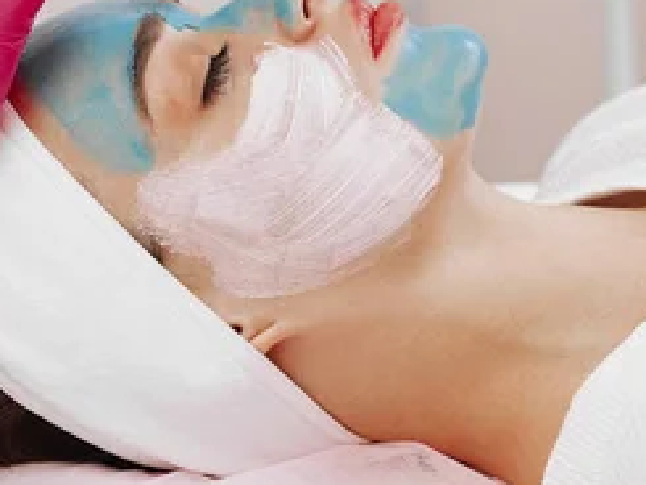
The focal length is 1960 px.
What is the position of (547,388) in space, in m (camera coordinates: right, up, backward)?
(0.14, -0.09, -1.25)

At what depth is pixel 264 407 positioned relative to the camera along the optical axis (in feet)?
4.00

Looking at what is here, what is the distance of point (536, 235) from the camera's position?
4.25 ft

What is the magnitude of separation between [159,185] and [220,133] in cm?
5

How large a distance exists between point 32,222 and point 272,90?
17 cm

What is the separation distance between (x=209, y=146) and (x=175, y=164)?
0.02 meters

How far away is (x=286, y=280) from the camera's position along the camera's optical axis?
1.22 metres

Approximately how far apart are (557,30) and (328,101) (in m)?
2.31

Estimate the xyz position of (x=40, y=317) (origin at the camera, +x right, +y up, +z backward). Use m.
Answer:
(-0.17, -0.05, -1.18)

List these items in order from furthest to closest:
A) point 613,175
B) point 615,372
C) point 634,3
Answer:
point 634,3 → point 613,175 → point 615,372

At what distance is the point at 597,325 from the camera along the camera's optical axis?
1272mm

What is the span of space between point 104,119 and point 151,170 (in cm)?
5

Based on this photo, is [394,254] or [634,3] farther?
[634,3]

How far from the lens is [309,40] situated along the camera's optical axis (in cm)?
125

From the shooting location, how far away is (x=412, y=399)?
1.26m

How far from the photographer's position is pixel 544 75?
3.50m

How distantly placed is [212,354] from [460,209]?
0.63 ft

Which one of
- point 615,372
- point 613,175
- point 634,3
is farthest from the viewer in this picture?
point 634,3

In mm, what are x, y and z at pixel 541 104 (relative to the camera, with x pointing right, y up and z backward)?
(392, 248, -3515)

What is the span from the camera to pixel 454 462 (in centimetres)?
126

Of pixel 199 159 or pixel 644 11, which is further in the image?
pixel 644 11

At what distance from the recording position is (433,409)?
4.15 ft
